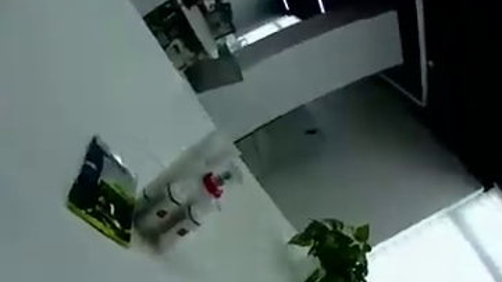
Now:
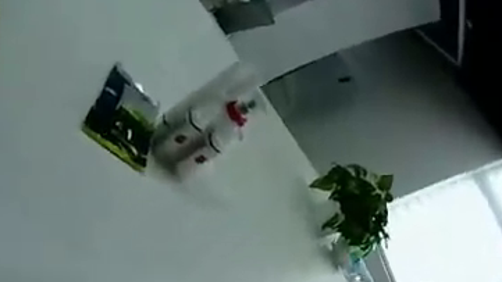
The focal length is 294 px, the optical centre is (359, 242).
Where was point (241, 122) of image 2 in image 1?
[217, 194]
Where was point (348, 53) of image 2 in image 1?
[314, 104]
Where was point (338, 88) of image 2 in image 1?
[307, 140]
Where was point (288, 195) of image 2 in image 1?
[268, 256]
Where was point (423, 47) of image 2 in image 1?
[388, 91]
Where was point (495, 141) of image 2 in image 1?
[466, 175]
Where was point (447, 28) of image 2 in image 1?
[409, 70]
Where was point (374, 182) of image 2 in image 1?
[351, 234]
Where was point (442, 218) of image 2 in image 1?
[422, 259]
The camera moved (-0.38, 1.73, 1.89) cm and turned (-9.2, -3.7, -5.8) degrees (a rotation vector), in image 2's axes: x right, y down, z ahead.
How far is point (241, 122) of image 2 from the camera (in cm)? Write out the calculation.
Same point in image 1: (217, 194)
Lens distortion: too large to triangulate
Depth by eye: about 37.2 cm
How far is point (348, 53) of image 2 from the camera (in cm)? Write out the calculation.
Same point in image 1: (314, 104)
Lens distortion: too large to triangulate
Depth by eye: about 337.7 cm
